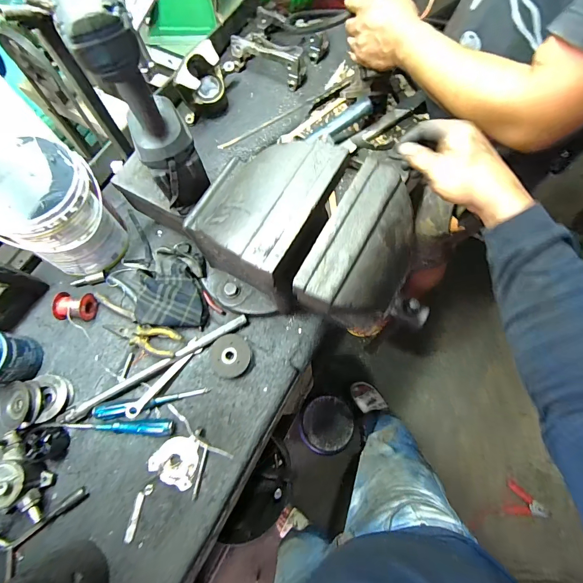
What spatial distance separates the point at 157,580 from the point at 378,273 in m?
0.589

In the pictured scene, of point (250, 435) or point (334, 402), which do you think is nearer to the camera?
point (250, 435)

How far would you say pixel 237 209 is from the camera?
0.431 metres

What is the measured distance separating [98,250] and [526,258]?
67.4 cm

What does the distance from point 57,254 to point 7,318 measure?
0.644 feet

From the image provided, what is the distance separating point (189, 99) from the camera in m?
0.759

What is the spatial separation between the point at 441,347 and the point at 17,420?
4.507ft

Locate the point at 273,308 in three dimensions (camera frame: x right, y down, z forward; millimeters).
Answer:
(-33, 32, 605)

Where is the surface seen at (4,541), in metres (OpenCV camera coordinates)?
(-0.479, 0.418, 0.546)

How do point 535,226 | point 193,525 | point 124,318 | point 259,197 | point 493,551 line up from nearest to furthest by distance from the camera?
point 535,226, point 259,197, point 193,525, point 124,318, point 493,551

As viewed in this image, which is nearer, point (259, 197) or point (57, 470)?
point (259, 197)

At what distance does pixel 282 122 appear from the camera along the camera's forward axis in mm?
783

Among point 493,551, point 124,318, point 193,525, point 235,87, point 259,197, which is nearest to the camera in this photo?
point 259,197

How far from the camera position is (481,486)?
1275 millimetres

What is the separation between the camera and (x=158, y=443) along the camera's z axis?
579 millimetres

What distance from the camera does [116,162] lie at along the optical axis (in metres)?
0.740

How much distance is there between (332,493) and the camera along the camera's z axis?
1242mm

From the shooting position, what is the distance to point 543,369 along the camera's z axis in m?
0.329

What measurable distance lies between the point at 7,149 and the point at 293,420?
3.866 ft

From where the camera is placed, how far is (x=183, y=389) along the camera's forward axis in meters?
0.600

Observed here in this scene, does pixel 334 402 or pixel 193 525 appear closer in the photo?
pixel 193 525

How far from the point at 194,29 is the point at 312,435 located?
140.6 cm

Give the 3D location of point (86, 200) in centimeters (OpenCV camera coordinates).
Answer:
(-34.0, -15.2, 54.2)
